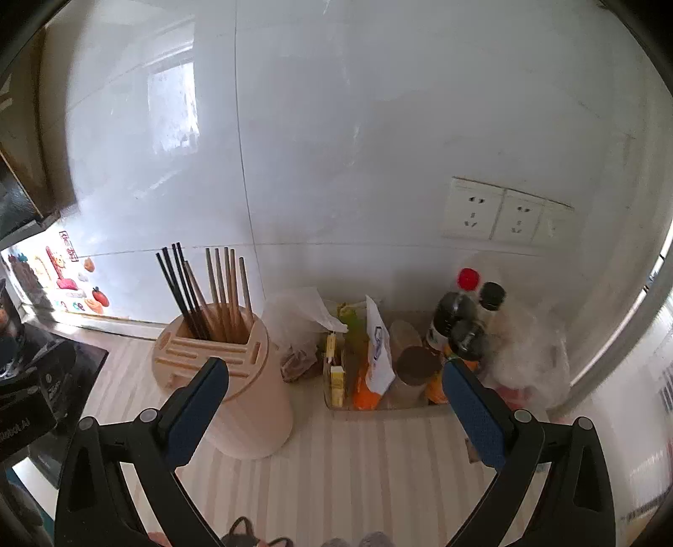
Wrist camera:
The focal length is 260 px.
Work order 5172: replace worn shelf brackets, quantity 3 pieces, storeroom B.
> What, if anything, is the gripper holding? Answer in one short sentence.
The gripper is not holding anything.
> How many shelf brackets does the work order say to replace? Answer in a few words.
3 pieces
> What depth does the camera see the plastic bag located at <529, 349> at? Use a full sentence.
The distance between the lens and the plastic bag located at <529, 349> is 0.289 meters.
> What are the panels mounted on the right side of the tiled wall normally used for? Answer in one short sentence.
They are normally used for plugging in electrical appliances.
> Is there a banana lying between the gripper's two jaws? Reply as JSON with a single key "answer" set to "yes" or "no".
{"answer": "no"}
